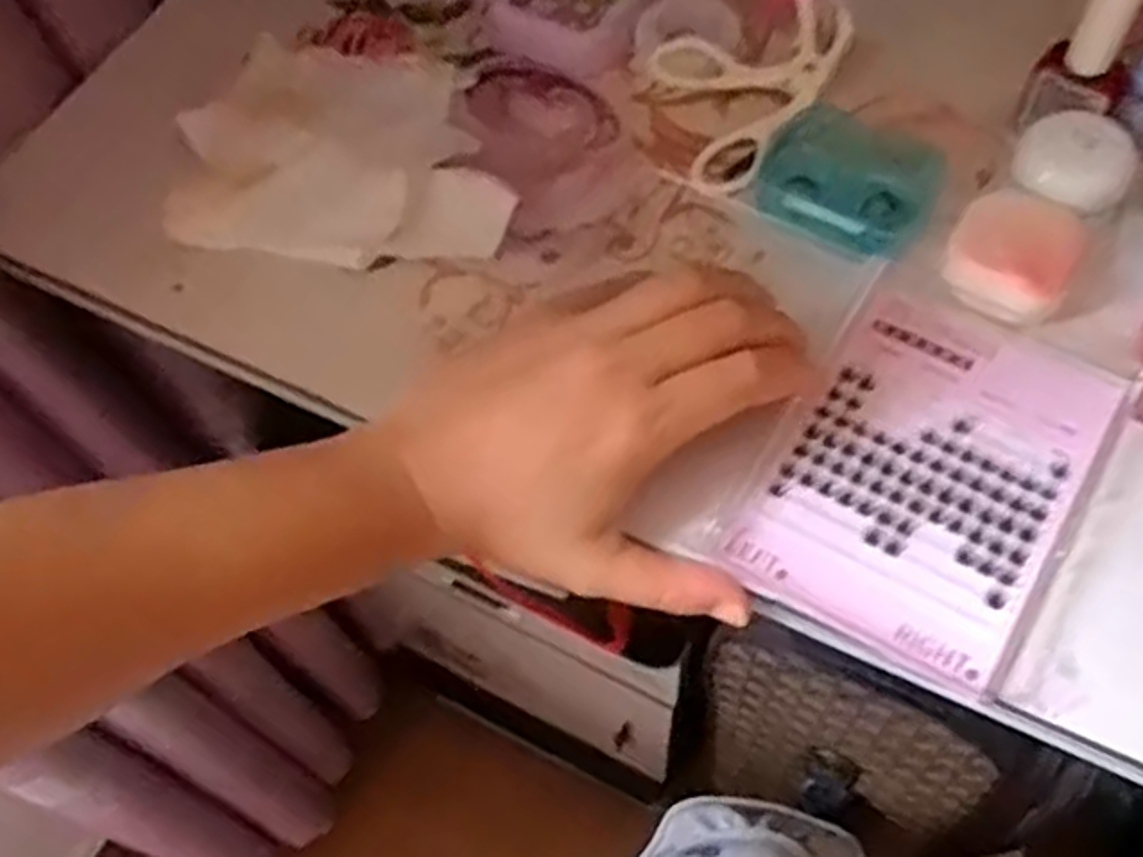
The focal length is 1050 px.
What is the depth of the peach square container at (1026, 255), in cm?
39.9
